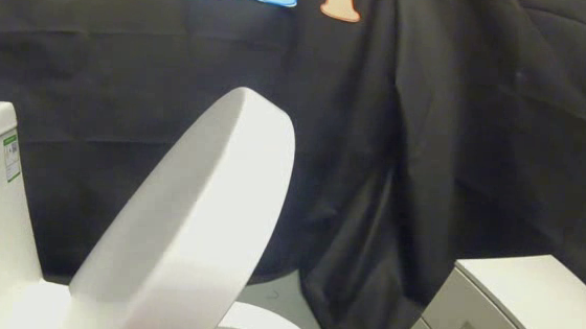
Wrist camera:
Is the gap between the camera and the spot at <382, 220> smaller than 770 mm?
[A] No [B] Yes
[A] No
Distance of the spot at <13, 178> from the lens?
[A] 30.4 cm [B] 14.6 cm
[A] 30.4 cm
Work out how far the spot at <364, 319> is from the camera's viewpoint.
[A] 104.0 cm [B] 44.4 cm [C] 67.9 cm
[A] 104.0 cm
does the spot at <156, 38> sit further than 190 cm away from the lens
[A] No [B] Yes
[A] No
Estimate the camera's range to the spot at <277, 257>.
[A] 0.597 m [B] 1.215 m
[B] 1.215 m
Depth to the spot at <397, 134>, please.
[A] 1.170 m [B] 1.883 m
[A] 1.170 m
